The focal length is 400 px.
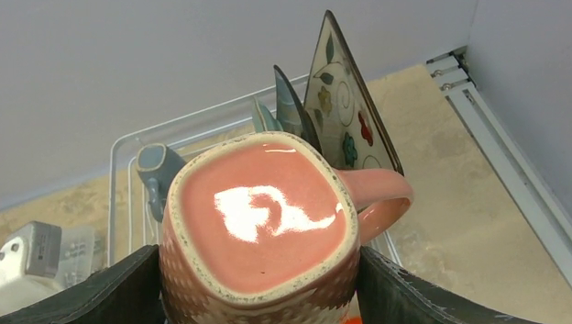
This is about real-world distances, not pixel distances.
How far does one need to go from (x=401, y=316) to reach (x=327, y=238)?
2.6 centimetres

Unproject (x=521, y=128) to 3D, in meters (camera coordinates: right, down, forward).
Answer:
(0.318, -0.045, 0.551)

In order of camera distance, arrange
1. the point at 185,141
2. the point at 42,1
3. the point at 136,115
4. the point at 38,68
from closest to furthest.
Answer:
the point at 42,1, the point at 38,68, the point at 136,115, the point at 185,141

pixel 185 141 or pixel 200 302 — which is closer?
pixel 200 302

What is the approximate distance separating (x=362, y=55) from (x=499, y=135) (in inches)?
8.72

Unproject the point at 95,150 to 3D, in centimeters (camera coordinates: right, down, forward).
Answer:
(-30.7, -1.9, 62.5)

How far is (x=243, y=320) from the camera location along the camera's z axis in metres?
0.103

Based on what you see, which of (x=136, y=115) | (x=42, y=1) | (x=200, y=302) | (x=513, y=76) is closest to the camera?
(x=200, y=302)

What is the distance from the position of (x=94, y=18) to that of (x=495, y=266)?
54.3 cm

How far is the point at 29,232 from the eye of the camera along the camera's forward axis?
0.286 m

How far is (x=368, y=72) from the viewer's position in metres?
0.630

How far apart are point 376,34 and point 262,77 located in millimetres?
175

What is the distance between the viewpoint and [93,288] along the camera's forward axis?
0.092 meters

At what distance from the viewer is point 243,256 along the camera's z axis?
105 millimetres

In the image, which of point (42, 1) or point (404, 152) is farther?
point (404, 152)

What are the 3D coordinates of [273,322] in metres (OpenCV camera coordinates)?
(-0.003, 0.042, 0.104)

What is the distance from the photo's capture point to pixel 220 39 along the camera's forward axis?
0.516 m

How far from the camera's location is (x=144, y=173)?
1.635 feet

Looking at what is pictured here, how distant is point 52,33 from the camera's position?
1.479 ft

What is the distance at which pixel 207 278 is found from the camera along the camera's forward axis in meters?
0.101

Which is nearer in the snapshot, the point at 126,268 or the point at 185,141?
the point at 126,268

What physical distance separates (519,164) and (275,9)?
37.7 cm

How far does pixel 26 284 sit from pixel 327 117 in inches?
13.15
